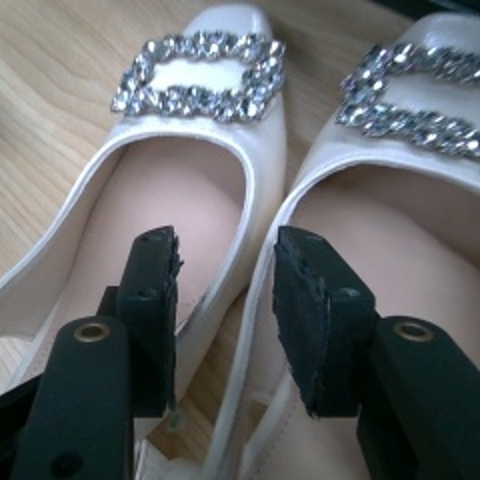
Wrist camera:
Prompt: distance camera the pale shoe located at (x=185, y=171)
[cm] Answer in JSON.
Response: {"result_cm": 16.4}

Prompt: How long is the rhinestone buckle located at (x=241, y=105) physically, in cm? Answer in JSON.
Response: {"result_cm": 5.5}

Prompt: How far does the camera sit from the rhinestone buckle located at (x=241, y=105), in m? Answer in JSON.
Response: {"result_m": 0.134}

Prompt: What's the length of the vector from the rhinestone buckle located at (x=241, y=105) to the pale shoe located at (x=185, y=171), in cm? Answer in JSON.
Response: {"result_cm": 3.8}

